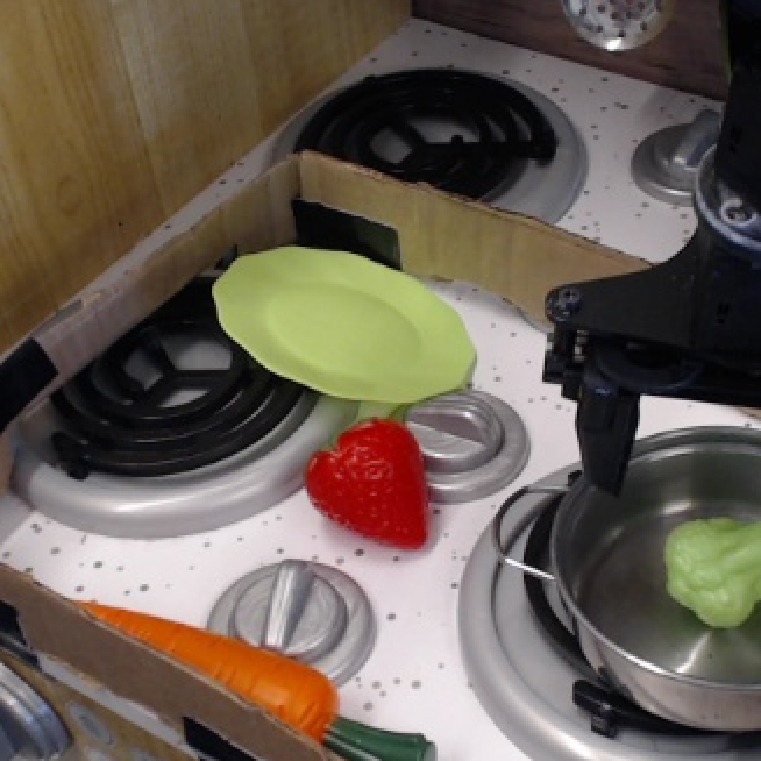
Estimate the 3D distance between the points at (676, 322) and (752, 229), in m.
0.05
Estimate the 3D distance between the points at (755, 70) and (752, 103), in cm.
0.8
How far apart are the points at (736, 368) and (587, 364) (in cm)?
3.9
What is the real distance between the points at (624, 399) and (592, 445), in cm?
2.3
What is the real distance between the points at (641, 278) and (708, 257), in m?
0.03
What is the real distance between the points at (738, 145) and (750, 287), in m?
0.04
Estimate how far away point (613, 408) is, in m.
0.37
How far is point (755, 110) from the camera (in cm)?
30.2
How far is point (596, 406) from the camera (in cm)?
37.3
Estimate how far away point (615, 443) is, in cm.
38.5
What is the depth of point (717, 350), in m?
0.35
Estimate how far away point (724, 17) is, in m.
0.30
